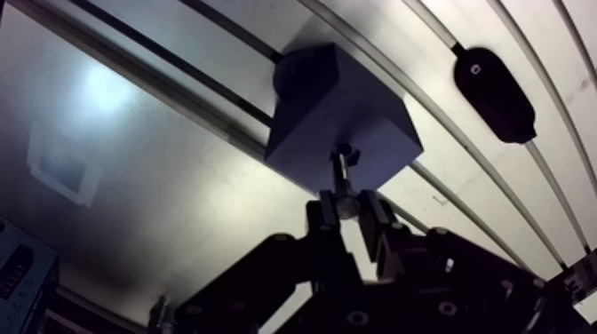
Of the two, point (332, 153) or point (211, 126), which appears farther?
point (211, 126)

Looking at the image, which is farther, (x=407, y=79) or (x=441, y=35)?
(x=407, y=79)

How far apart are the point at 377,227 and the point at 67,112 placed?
0.959 ft

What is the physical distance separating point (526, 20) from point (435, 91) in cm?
10.1

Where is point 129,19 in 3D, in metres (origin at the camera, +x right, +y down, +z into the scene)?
(-0.123, -0.119, 0.229)

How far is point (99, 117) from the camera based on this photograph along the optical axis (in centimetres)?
27.6

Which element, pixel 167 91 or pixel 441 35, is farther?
pixel 167 91

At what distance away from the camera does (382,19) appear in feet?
0.724

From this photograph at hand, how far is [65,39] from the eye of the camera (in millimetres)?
227

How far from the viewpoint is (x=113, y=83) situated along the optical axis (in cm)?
25.3

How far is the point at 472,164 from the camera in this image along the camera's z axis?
293 mm

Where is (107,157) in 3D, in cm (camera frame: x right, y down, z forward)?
(-17.7, -1.3, 30.7)

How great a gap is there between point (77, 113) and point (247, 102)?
0.535 ft

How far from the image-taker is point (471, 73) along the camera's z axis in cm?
22.8

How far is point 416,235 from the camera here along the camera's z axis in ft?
0.428

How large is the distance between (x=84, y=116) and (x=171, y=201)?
0.408 feet

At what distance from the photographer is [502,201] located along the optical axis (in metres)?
0.319

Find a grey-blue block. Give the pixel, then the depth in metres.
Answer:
(342, 124), 0.199 metres
